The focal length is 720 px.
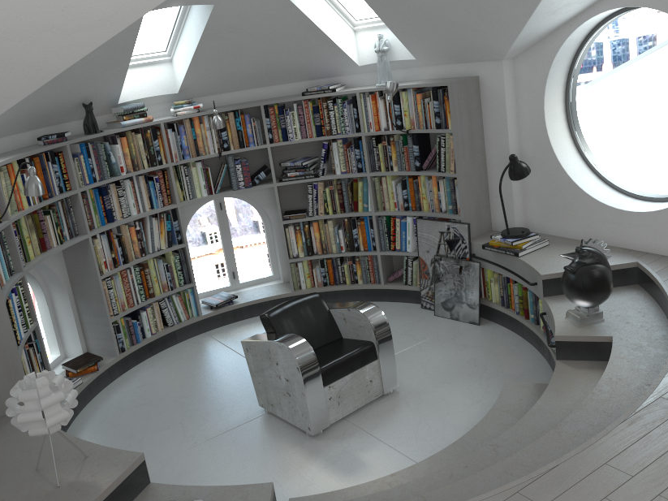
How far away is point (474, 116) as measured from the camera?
19.9 ft

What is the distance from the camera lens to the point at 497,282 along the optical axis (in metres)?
6.09

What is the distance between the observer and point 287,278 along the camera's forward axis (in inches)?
294

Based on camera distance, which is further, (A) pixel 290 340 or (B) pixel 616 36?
(B) pixel 616 36

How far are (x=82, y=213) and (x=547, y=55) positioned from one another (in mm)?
3914

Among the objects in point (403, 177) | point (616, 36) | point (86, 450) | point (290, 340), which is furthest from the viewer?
point (616, 36)

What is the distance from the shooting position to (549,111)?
5.78 m

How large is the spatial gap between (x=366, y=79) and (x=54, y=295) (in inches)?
134

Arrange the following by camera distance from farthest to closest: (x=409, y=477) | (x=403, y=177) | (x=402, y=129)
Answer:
(x=403, y=177) > (x=402, y=129) > (x=409, y=477)

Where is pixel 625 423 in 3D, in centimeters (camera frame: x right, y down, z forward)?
(133, 79, 332)

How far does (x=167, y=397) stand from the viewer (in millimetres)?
5740

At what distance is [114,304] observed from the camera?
619 cm

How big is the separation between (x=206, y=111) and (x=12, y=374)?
122 inches

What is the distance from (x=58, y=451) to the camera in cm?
379

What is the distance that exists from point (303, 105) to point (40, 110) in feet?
7.51

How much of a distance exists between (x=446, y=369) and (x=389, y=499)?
206 centimetres

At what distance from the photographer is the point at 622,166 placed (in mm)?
23181

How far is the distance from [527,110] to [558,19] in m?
0.89

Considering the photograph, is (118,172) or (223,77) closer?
(118,172)

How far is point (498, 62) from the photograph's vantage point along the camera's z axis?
19.1 ft

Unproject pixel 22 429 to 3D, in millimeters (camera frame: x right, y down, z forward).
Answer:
(-1478, 846, 3428)

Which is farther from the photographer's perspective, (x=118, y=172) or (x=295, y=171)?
(x=295, y=171)

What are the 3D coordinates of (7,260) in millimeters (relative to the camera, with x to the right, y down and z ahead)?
(-2259, 67, 4967)
